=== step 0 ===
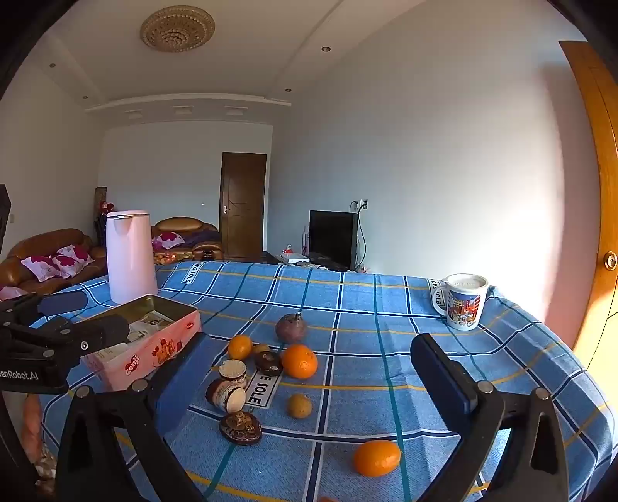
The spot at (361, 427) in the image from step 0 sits 20 cm from the camera.
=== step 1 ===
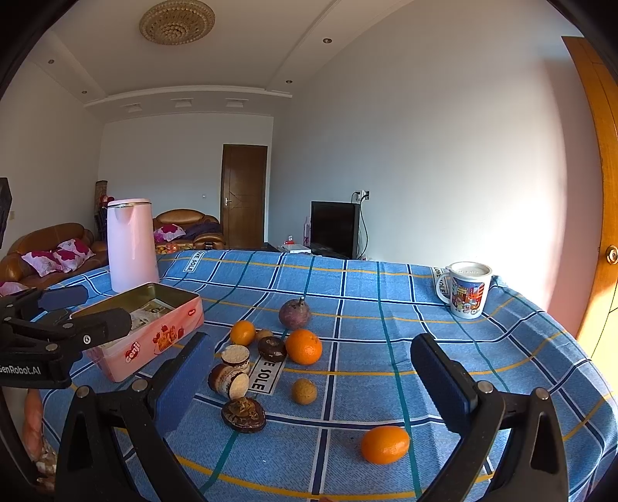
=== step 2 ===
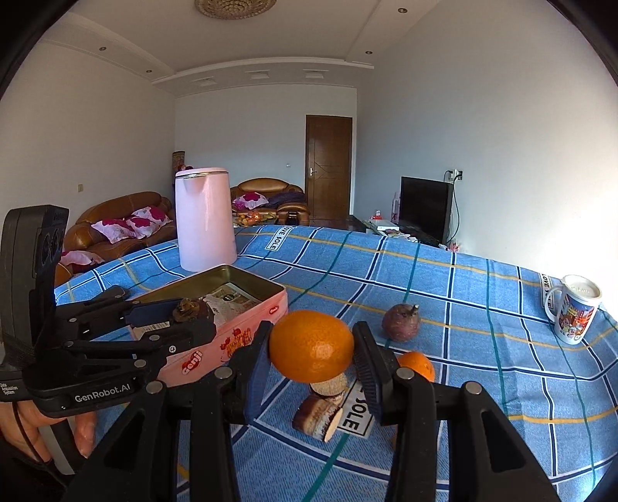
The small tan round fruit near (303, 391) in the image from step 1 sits 21 cm from the camera.
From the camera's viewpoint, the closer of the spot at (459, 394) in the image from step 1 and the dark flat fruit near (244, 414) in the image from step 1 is the spot at (459, 394) in the image from step 1.
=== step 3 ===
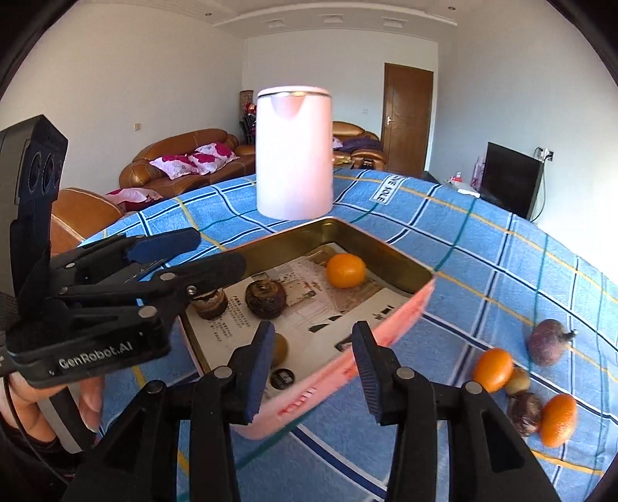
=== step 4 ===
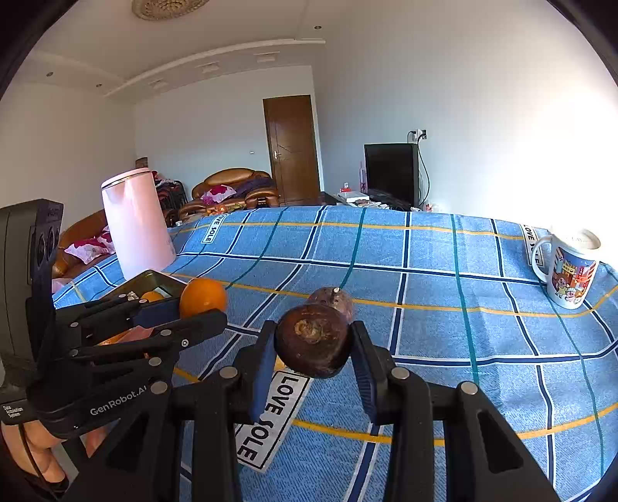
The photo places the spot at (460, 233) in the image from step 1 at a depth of 112 cm.
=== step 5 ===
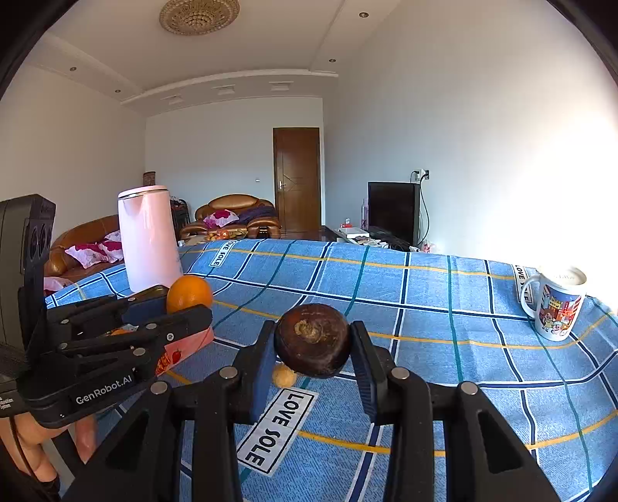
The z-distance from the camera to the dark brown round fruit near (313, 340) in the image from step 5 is 11 cm.
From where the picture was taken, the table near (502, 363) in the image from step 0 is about 27 cm away.
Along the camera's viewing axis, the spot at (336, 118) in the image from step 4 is 294 cm out.
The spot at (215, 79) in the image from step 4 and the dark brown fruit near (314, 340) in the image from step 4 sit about 488 cm from each other.
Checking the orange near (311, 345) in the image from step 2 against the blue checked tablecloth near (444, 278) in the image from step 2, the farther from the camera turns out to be the blue checked tablecloth.
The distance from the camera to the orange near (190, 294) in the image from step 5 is 15 cm.
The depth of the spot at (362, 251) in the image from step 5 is 43 cm.
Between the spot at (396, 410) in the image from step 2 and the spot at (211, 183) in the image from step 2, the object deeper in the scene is the spot at (211, 183) in the image from step 2.
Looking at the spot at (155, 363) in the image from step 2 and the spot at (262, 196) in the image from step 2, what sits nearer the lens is the spot at (155, 363) in the image from step 2.
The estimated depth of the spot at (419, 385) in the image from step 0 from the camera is 26 cm.
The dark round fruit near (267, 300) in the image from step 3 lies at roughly 20 cm from the camera.
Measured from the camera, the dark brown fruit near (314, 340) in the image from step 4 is 11 cm away.
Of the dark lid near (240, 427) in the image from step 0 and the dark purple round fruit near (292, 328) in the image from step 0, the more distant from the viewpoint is the dark purple round fruit.
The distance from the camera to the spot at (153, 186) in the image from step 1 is 345 cm.
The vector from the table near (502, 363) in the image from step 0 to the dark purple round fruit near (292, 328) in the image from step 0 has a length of 35 cm.
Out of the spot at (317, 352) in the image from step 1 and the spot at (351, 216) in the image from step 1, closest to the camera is the spot at (317, 352) in the image from step 1.
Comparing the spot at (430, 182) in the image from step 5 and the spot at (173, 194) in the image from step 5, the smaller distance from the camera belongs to the spot at (430, 182) in the image from step 5.
